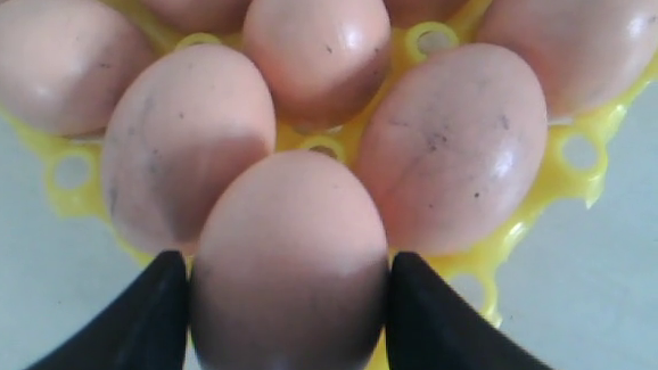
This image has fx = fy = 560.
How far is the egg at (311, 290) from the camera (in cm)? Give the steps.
Real size: about 3.8 cm
Opposite edges: (191, 275), (383, 300)
Size in the image = sqrt((383 - 191)^2 + (300 - 275)^2) = 194 px
Depth = focal length * real size / size in the image = 560 * 3.8 / 194 = 11.0 cm
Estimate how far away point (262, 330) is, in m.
0.102
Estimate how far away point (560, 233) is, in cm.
19.3
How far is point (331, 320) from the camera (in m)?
0.103
